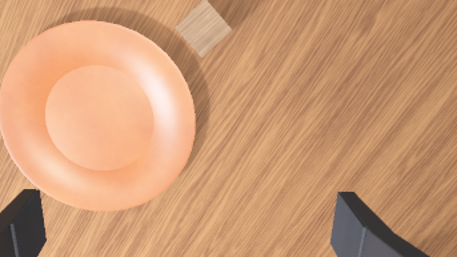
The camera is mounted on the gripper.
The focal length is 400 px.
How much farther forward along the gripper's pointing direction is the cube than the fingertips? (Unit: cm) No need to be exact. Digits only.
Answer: 23
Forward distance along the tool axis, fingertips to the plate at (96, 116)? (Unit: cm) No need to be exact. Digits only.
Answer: 26
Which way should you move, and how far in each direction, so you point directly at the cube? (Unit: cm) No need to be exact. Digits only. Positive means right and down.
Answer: [1, -4]
